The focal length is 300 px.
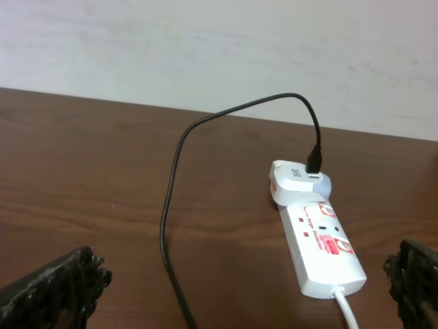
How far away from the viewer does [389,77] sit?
0.57 meters

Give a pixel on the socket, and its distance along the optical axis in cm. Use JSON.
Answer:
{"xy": [319, 241], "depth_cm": 30.4}

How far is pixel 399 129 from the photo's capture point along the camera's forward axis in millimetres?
629

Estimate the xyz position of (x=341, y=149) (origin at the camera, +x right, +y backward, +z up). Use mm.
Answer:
(233, -546, 29)

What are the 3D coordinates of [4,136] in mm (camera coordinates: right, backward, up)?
(-314, -452, 41)

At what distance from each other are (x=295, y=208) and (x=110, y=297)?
8.37 inches

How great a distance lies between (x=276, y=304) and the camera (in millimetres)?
264

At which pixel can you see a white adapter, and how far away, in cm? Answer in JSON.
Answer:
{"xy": [297, 178], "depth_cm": 34.7}

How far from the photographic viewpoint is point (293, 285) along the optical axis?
28.2 centimetres

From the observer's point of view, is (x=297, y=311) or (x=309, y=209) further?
(x=309, y=209)

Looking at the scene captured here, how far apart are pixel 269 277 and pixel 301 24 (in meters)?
0.45

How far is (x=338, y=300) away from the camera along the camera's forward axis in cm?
26.3

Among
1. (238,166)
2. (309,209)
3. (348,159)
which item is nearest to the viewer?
(309,209)

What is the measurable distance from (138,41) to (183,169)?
0.916 ft

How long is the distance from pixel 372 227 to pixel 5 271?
1.304ft

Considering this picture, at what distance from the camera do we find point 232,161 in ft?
1.52

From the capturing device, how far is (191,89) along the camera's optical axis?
1.949ft

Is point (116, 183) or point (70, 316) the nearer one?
point (70, 316)

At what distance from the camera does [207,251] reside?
309mm
